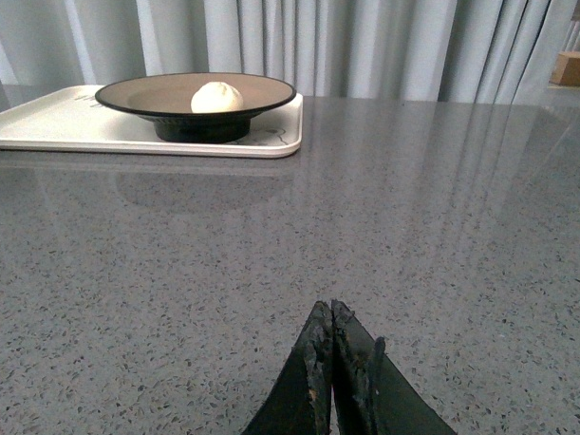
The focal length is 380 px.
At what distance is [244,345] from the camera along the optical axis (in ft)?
0.612

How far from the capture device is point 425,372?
17.4 cm

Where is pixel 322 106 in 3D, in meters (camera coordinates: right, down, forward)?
(0.052, -0.178, 0.613)

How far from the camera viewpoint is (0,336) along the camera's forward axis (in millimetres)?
188

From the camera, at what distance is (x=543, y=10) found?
579 mm

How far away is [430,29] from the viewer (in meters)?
0.617

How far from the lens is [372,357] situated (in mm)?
75

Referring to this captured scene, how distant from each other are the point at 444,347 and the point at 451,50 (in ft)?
2.001

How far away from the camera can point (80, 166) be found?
0.381 m

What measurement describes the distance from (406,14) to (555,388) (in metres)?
0.624

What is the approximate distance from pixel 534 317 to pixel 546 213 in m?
0.145

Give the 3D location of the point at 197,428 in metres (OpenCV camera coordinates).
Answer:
(-0.037, 0.085, 0.149)

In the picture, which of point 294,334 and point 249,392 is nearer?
point 249,392

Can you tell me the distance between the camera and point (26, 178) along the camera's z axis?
0.356 m

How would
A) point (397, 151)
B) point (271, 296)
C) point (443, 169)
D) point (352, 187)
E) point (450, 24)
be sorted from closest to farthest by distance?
1. point (271, 296)
2. point (352, 187)
3. point (443, 169)
4. point (397, 151)
5. point (450, 24)

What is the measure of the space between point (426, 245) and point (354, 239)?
5.1 centimetres

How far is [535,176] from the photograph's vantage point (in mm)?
381

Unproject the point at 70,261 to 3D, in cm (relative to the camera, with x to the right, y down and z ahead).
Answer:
(-14.3, 2.9, 24.3)

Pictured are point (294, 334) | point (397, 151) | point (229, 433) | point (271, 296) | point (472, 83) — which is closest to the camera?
point (229, 433)

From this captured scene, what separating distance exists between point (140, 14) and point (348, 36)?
34.4 cm

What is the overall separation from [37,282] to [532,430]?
265 mm

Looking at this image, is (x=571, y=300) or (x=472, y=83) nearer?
(x=571, y=300)

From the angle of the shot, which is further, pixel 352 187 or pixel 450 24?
pixel 450 24
